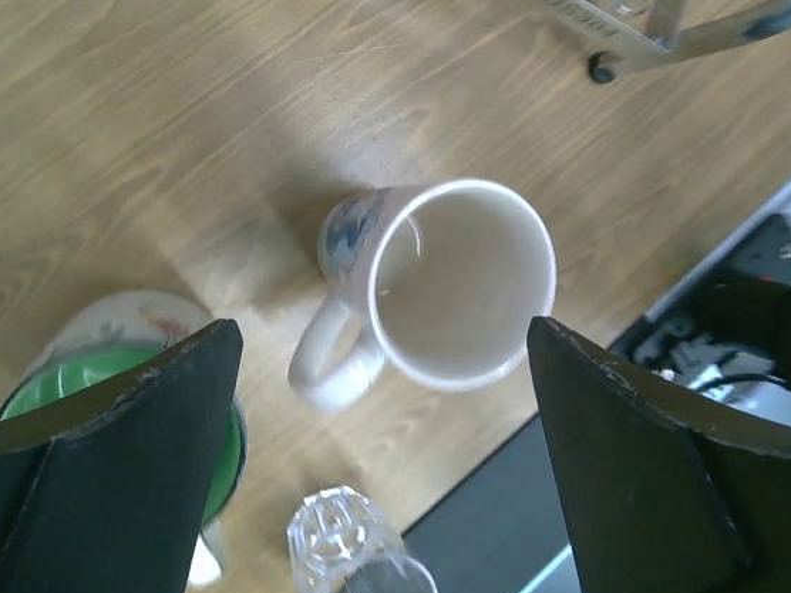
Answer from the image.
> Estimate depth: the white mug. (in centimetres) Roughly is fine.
38 centimetres
